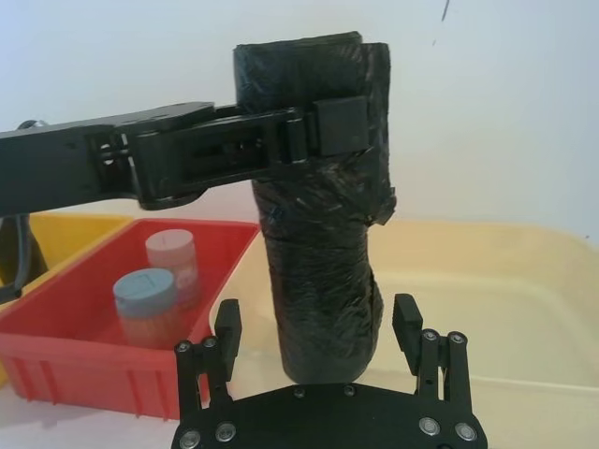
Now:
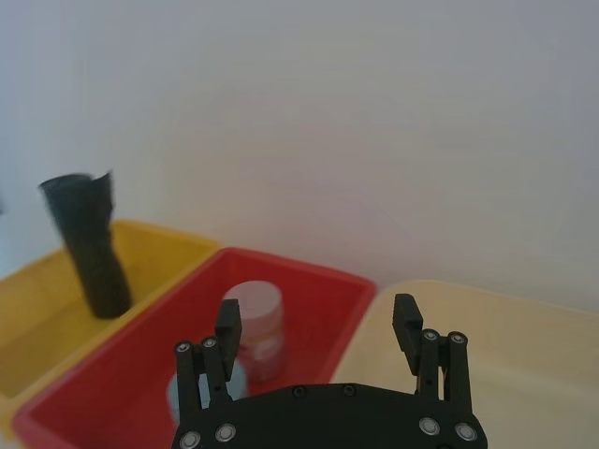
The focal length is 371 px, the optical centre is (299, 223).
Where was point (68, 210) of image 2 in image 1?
out of view
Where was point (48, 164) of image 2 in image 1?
out of view
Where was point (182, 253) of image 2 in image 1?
[97, 231]
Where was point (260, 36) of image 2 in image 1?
[156, 43]
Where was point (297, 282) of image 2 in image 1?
[204, 235]
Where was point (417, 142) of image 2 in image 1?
hidden
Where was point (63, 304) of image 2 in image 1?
out of view
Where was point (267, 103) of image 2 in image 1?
[165, 97]
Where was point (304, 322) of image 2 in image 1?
[213, 270]
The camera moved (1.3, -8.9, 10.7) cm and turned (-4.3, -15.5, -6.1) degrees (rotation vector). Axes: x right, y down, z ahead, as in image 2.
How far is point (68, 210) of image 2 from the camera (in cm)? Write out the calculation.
In image 1: out of view, so can't triangulate
Depth ≈ 35.5 cm
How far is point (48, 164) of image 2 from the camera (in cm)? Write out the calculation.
In image 1: out of view, so can't triangulate
Depth ≈ 65.1 cm
